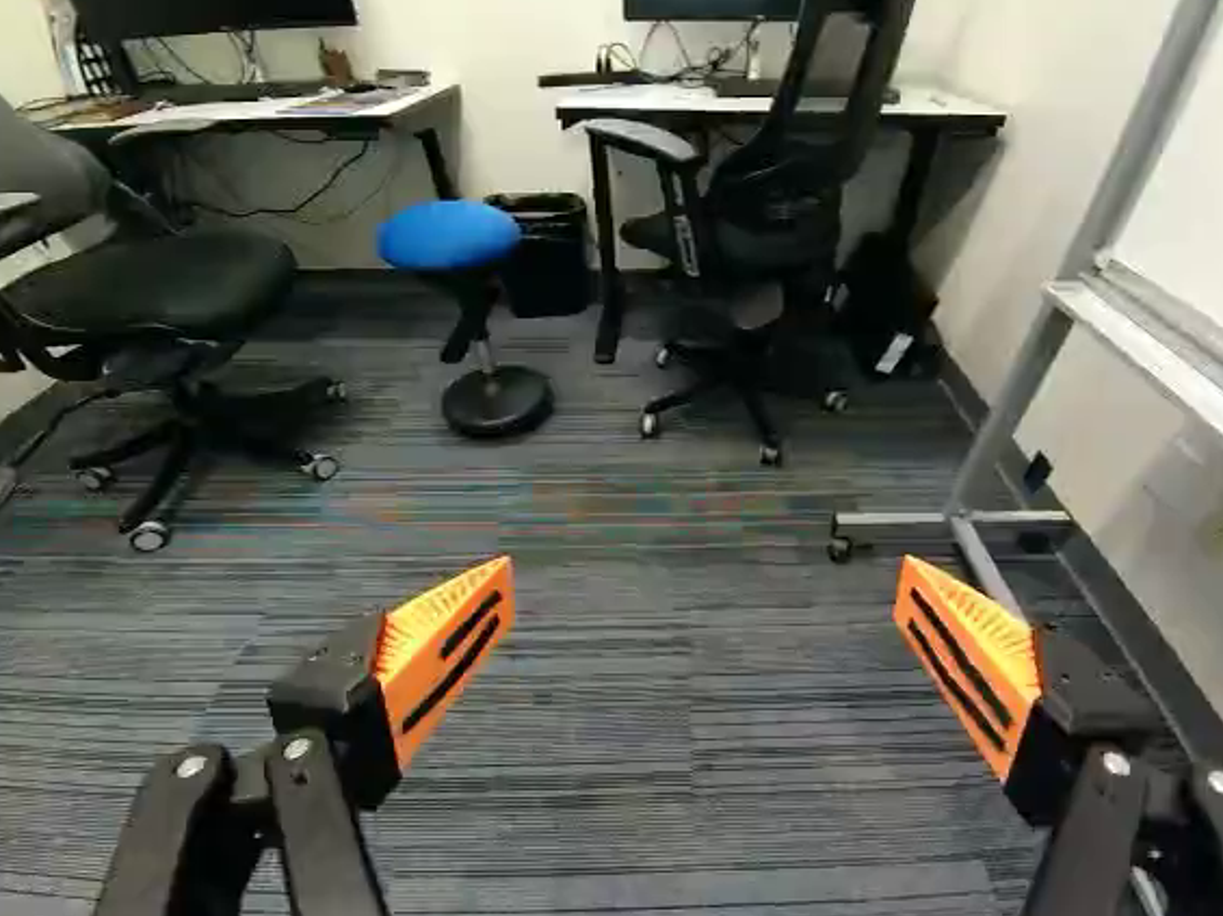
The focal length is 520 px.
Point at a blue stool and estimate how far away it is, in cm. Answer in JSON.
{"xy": [446, 241], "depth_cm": 117.1}
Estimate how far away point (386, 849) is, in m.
0.790
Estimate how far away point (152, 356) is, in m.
1.115
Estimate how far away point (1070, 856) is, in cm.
8.4
